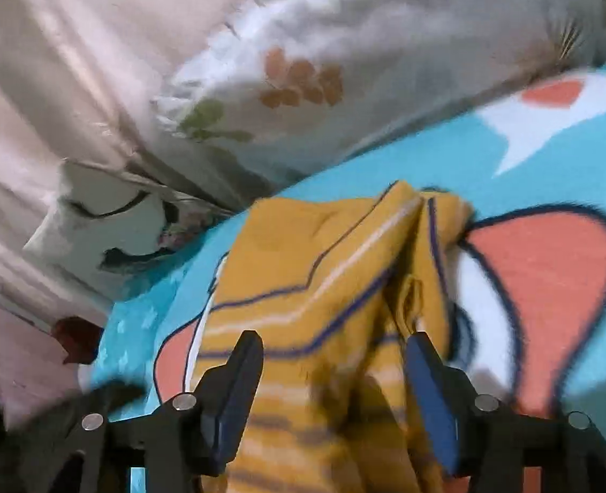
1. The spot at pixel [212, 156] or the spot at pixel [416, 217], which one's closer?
spot at pixel [416, 217]
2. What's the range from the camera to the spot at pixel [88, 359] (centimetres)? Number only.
130.6
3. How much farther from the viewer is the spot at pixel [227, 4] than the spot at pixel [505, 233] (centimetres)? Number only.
6.6
